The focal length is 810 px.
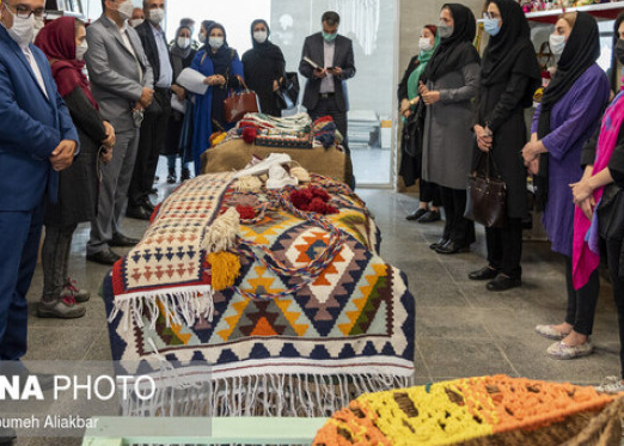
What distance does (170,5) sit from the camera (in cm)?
876

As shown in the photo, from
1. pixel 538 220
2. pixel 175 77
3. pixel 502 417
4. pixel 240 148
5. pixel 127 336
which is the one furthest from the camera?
pixel 175 77

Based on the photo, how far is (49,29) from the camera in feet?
12.9

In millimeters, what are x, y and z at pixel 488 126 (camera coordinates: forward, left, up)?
(4625, -1008, 554)

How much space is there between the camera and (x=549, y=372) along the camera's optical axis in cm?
352

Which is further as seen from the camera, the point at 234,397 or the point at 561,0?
the point at 561,0

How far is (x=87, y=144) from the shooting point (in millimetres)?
4348

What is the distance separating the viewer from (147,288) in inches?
98.4

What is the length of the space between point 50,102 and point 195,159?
13.8ft

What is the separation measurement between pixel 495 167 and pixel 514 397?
3.56m

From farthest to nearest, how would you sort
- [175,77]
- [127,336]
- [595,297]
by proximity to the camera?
[175,77], [595,297], [127,336]

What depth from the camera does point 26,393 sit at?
3.18 m

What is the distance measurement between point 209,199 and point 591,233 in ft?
4.98

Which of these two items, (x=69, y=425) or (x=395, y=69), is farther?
(x=395, y=69)

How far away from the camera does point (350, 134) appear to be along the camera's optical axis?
8.73 metres

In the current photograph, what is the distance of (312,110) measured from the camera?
7.60 meters

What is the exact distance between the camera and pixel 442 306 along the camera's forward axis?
445cm

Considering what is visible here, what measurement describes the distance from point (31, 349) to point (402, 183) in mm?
5172

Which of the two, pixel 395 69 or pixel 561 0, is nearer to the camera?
pixel 561 0

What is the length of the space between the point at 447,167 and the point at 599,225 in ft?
7.72

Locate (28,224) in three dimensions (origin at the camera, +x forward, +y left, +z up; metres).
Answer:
(2.94, 1.01, 0.00)

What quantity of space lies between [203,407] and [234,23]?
6781 mm

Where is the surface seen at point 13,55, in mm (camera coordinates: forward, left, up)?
(2864, 1035, 581)
